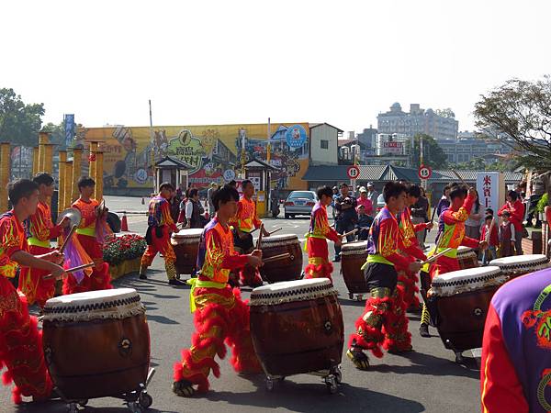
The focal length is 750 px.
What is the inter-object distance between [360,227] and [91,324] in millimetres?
11263

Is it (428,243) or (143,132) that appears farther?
(143,132)

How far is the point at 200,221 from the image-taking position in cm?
1593

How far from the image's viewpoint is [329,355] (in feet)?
19.5

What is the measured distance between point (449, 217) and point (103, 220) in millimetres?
4039

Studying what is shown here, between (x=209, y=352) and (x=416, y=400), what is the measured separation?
5.55ft

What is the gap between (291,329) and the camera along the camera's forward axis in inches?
229

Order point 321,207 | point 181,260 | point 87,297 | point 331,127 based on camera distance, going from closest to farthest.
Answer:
point 87,297 < point 321,207 < point 181,260 < point 331,127

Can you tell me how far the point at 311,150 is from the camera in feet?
209

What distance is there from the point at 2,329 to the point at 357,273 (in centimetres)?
580

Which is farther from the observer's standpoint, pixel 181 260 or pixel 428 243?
pixel 428 243

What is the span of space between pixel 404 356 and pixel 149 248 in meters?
6.61

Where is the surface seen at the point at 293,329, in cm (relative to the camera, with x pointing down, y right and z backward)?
(95, 14, -582)

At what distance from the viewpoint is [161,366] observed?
7.12 metres

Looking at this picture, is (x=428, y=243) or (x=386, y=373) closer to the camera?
(x=386, y=373)

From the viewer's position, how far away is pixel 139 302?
5.59 m

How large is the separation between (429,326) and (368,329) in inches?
82.2

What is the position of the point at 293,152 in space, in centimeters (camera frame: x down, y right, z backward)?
(-444, 148, -6244)

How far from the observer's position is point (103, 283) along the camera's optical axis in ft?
28.0

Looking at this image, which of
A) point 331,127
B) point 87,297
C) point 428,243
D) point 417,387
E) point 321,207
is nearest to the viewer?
point 87,297

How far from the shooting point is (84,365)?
5250 millimetres

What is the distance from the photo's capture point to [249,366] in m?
6.79

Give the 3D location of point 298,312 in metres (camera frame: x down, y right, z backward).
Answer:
(0.82, 0.18, -5.83)
